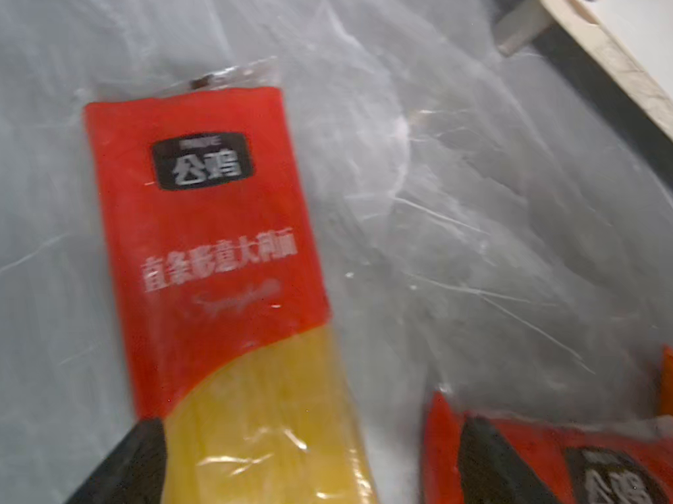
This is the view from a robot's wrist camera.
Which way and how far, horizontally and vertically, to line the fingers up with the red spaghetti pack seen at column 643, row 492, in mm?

147 to the right, 118 down

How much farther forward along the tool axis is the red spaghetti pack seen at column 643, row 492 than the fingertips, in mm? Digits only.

58

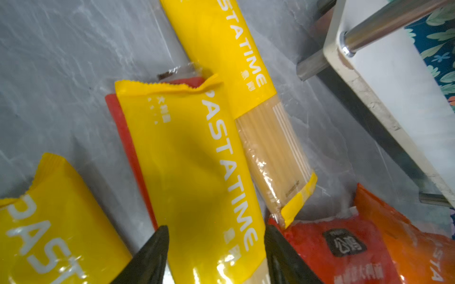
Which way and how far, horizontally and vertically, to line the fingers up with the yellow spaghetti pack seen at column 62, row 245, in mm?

95 to the left, 6 down

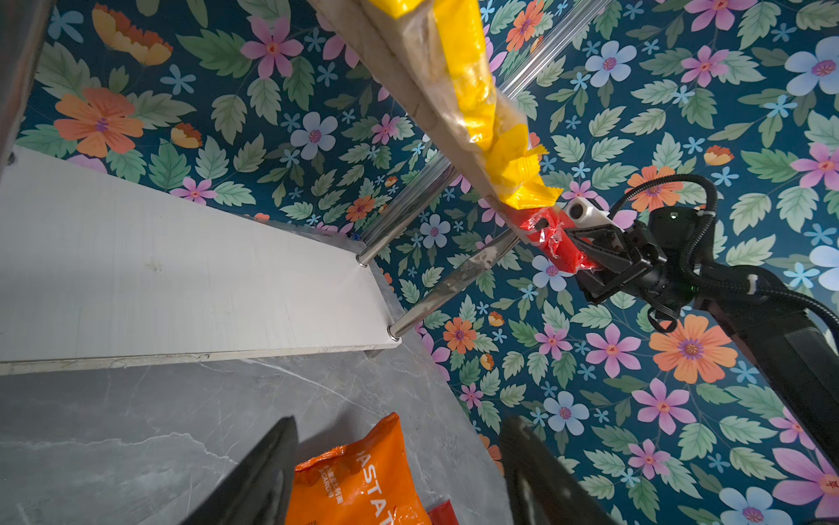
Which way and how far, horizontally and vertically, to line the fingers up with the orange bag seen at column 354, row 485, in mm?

55 to the left, 252 down

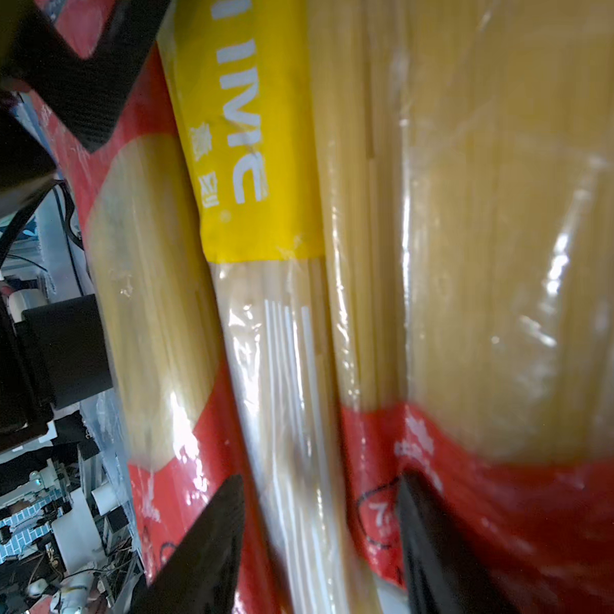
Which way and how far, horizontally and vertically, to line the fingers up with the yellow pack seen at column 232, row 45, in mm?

20 to the left, 102 up

